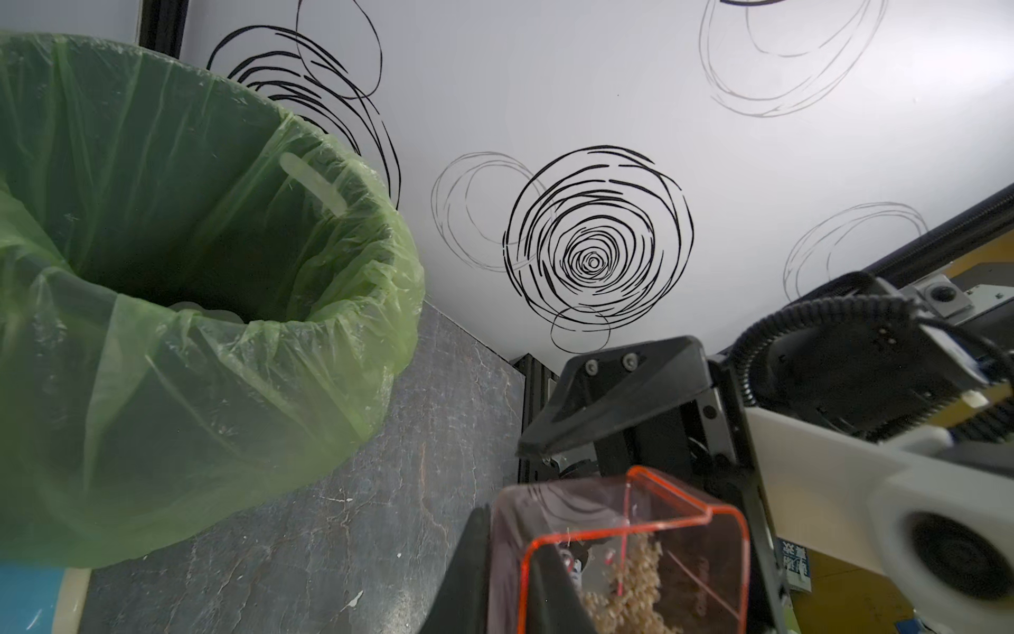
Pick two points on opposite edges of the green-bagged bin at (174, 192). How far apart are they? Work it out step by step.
True size ≈ 26.1 cm
Opposite edges: (211, 74), (211, 523)
Apparent size = 523 - 74 = 449 px
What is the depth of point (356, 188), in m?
0.28
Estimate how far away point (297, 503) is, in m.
0.35
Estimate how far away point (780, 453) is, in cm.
14.3
